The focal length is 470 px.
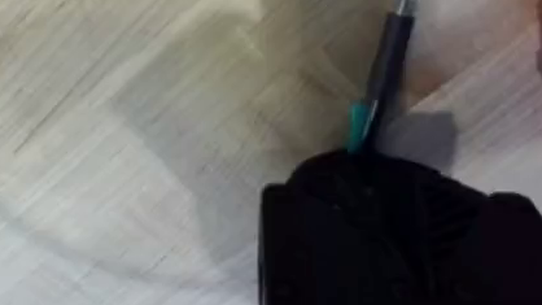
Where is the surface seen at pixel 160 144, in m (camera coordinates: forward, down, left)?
(0.199, -0.003, 0.047)

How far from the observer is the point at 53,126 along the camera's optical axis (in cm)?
19.1

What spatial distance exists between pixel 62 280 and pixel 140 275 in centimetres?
3.6

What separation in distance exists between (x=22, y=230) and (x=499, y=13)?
222 mm

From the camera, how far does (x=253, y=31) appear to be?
0.184 m

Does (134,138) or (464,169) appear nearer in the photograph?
(134,138)

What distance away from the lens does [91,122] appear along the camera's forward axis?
0.630 feet

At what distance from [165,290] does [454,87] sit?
160mm

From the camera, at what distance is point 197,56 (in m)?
0.186

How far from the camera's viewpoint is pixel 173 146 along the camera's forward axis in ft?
0.654

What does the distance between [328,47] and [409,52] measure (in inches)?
1.31

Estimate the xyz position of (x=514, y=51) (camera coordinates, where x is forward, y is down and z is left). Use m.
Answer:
(0.198, -0.042, -0.100)

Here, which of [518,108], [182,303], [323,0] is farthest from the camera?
[182,303]

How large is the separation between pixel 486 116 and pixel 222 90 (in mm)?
115

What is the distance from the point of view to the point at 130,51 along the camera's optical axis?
0.599ft

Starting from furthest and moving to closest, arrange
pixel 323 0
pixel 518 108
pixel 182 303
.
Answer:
pixel 182 303, pixel 518 108, pixel 323 0

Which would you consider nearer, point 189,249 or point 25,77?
point 25,77

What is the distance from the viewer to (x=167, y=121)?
7.67 inches

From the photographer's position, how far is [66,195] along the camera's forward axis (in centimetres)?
20.3

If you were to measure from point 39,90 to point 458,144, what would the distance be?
17.9cm

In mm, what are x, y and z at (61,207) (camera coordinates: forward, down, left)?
(205, 24, 92)

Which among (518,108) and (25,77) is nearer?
(25,77)

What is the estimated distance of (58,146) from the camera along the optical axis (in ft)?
0.639
